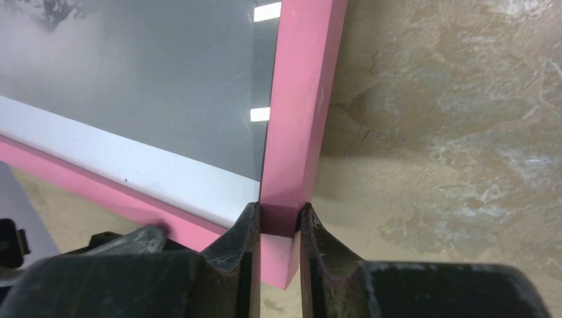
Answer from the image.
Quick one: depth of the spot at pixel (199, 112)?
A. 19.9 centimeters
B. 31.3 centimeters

A

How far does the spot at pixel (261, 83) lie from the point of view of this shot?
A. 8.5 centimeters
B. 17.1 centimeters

B

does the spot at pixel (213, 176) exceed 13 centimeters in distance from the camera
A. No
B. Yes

B

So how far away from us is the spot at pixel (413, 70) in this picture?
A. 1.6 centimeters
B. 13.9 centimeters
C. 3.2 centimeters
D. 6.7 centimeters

B

